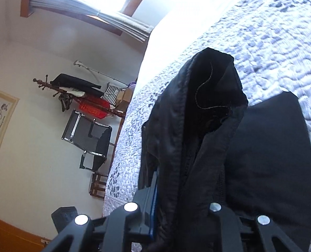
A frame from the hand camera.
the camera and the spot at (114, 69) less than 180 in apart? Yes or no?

yes

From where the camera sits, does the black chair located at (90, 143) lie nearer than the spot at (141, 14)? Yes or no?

no

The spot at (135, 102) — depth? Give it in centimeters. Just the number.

99.9

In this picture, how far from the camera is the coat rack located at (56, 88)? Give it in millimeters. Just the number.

2122

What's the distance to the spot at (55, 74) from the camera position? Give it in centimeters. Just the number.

240.7

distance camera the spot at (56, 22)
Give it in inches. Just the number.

74.9

